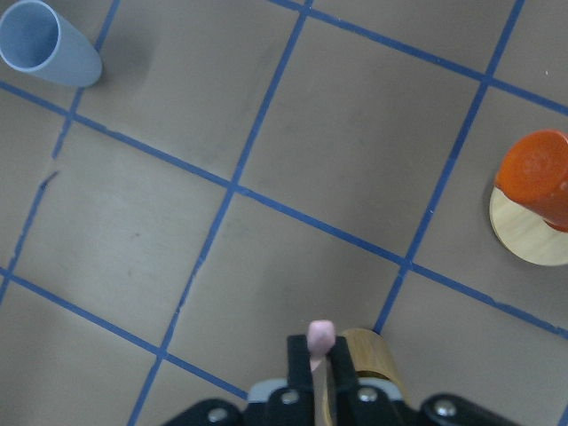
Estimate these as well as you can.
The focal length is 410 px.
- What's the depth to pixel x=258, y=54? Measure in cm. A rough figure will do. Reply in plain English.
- It's about 53 centimetres away.
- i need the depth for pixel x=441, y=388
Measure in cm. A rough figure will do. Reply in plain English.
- That's 50 centimetres.
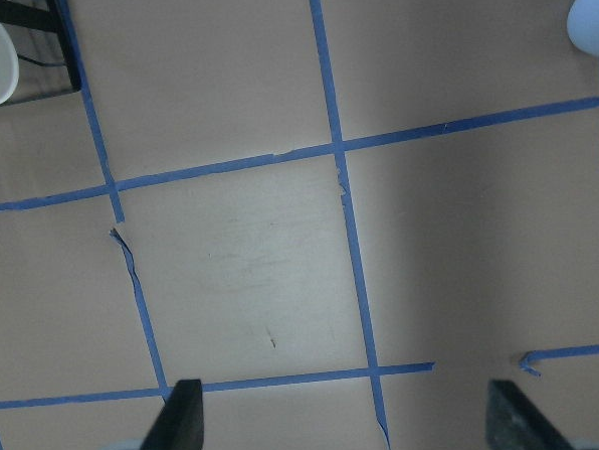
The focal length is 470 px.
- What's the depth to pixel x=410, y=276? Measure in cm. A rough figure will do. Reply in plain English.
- It's about 47 centimetres away.
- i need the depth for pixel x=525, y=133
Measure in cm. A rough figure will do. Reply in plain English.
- That's 42 centimetres.
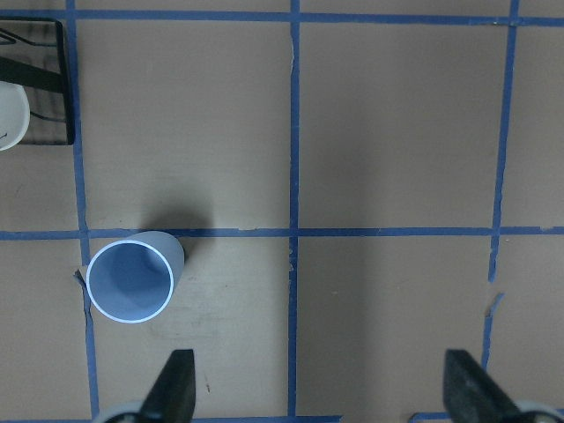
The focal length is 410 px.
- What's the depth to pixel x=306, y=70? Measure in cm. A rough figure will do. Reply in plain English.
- It's about 45 centimetres away.
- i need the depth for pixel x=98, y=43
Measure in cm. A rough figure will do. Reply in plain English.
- That's 44 centimetres.
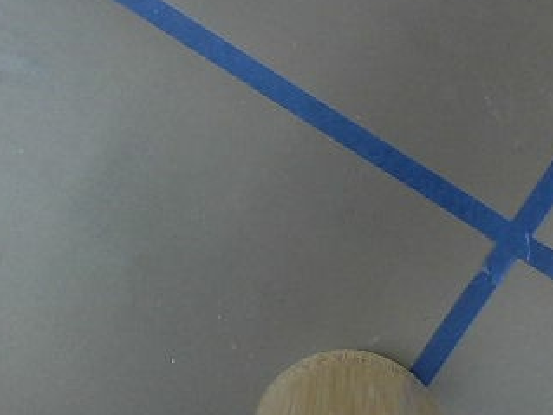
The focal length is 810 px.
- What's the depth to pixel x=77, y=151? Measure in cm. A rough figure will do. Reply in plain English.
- It's about 33 centimetres away.
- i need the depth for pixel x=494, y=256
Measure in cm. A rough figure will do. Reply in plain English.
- That's 32 centimetres.
